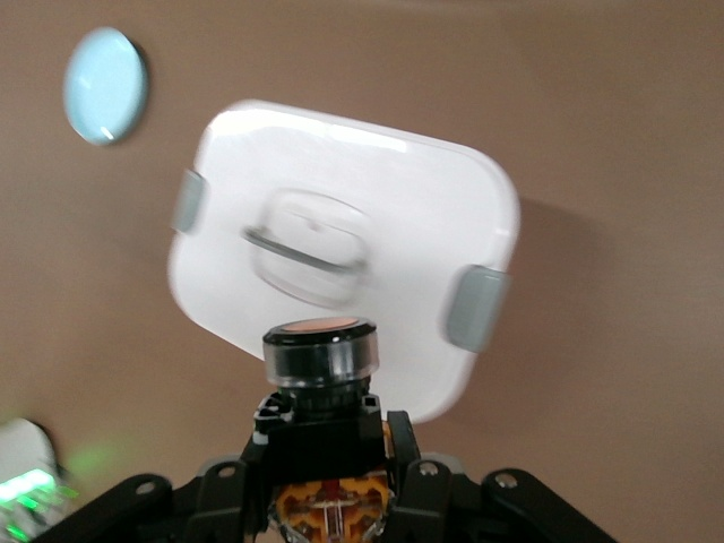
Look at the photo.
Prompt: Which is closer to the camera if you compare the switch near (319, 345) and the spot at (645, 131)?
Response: switch near (319, 345)

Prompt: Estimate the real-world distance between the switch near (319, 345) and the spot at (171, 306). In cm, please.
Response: 63.9

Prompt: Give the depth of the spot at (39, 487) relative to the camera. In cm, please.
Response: 76.5

